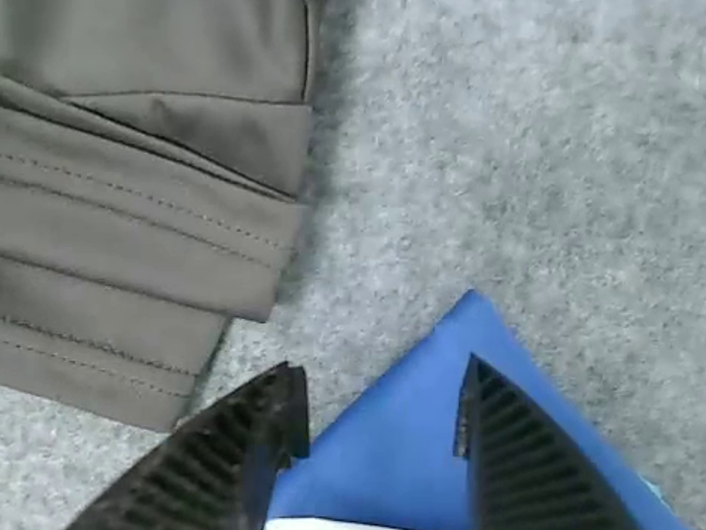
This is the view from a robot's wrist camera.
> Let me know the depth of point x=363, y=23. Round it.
19 centimeters
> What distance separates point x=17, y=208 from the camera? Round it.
19 centimeters
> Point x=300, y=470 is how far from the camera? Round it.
18 centimeters
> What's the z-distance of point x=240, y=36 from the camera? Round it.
18 centimeters
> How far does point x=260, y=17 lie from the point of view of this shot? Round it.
18 centimeters
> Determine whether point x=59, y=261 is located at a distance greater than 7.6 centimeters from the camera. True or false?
True
